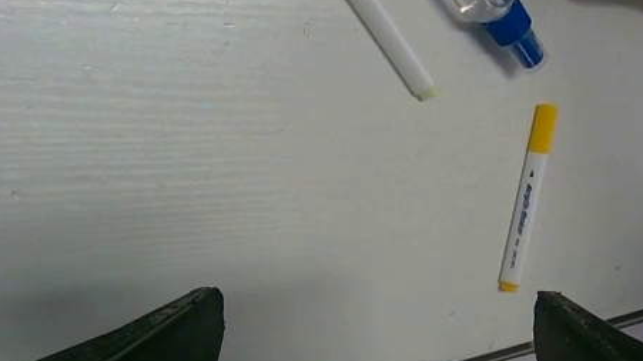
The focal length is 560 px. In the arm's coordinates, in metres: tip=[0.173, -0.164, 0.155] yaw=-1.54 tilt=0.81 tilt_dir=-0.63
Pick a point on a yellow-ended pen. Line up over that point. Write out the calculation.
Yellow-ended pen: pixel (546, 113)
Going straight down, the gripper lands at: (222, 204)
Offset right in the picture ≈ 0.200 m
Offset up in the picture ≈ 0.037 m
Picture right, in the arm's axes = (cos(yaw), sin(yaw)) = (cos(-1.54), sin(-1.54)) = (0.031, -1.000)
Picture up, in the arm's axes = (-sin(yaw), cos(yaw)) = (1.000, 0.031)
Move = offset right × picture right + offset up × picture up = 0.200 × (0.031, -1.000) + 0.037 × (1.000, 0.031) = (0.043, -0.199) m
Target = tip + move = (0.173, -0.164) + (0.043, -0.199) = (0.216, -0.363) m
Length of the move = √(0.043² + (-0.199)²) = 0.204 m
Lined up before moving (within 0.02 m)? 0.204 ≥ 0.02, so no
